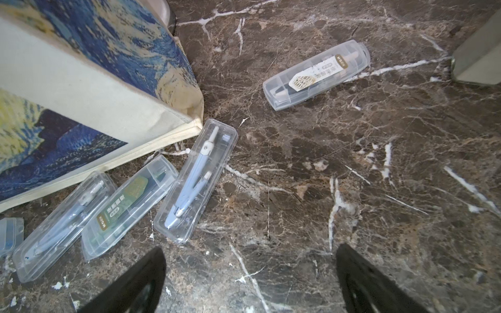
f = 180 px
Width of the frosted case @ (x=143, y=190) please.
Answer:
It measures about 4 cm.
